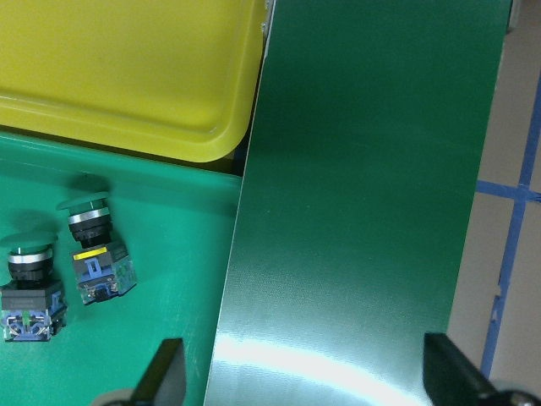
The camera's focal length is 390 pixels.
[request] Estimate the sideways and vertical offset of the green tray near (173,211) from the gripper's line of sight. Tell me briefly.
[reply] Approximately 0.091 meters left and 0.033 meters up.
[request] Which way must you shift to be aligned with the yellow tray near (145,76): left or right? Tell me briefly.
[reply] That's left.
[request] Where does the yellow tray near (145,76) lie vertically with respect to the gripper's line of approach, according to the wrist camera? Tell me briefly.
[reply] You need 0.140 meters up.
